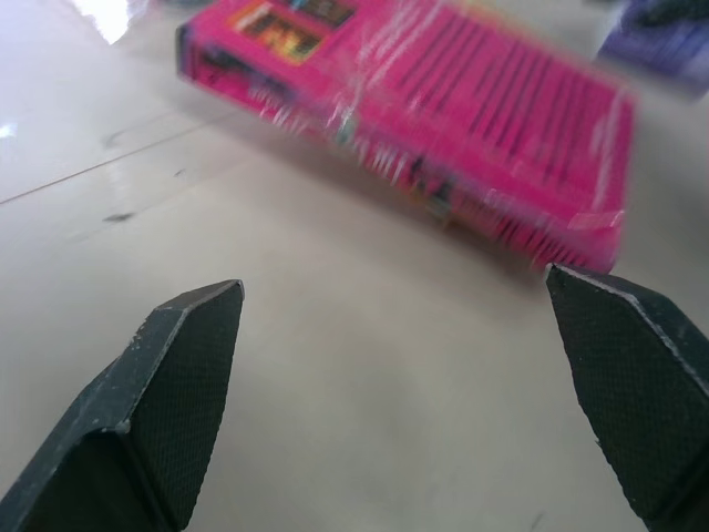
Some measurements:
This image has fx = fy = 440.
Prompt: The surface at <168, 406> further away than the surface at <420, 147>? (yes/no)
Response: no

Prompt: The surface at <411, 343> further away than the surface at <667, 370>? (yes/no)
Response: yes

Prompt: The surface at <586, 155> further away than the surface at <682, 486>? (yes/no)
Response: yes

